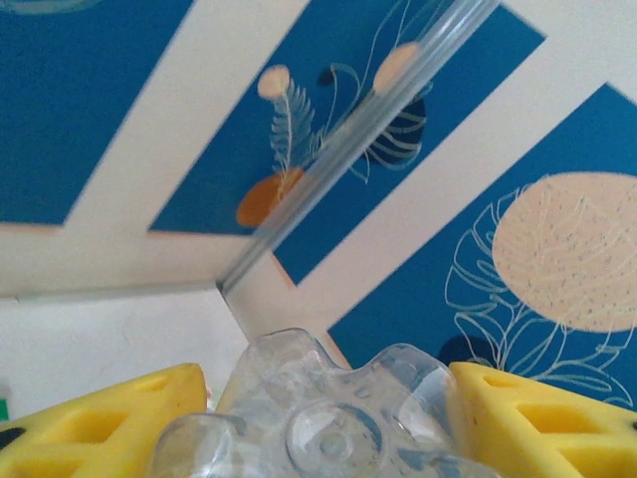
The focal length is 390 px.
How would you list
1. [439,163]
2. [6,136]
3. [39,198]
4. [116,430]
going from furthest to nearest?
[439,163]
[39,198]
[6,136]
[116,430]

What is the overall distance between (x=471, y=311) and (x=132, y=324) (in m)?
0.560

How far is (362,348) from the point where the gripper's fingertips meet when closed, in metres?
0.675

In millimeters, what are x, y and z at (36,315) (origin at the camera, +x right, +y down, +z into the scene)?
(-399, 108, 546)

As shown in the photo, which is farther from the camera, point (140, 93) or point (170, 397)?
point (140, 93)

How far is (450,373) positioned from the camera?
89 millimetres

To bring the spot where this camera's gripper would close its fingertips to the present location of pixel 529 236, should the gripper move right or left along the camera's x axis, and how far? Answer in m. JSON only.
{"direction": "right", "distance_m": 0.325}

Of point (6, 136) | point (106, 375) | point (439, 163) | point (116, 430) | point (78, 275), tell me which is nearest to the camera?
point (116, 430)

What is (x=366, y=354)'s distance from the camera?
0.737 metres

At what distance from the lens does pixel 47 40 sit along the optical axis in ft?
1.139

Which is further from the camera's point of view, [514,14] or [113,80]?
[514,14]

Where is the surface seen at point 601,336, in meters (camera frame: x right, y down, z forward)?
(0.404, 0.140, 0.554)

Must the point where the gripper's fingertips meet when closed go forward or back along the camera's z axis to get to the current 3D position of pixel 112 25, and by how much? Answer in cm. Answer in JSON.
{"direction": "forward", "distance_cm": 27.4}

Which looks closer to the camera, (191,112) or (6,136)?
(6,136)

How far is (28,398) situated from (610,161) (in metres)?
0.833

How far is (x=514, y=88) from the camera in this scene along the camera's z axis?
2.031 ft

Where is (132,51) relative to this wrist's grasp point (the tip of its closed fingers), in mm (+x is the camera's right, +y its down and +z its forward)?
(-192, -226, 303)

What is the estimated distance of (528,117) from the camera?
0.609 m

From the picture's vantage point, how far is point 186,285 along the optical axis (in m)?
0.813

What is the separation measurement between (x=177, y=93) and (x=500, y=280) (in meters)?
0.542

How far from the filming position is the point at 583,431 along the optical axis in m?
0.067

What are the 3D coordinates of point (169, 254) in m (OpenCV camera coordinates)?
(-0.272, 0.029, 0.712)

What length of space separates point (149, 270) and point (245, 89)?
1.267 ft

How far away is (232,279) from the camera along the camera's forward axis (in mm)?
887

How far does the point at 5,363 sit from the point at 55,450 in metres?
0.560

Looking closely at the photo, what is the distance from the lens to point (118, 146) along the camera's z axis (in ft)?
1.558

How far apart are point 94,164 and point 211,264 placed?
1.279ft
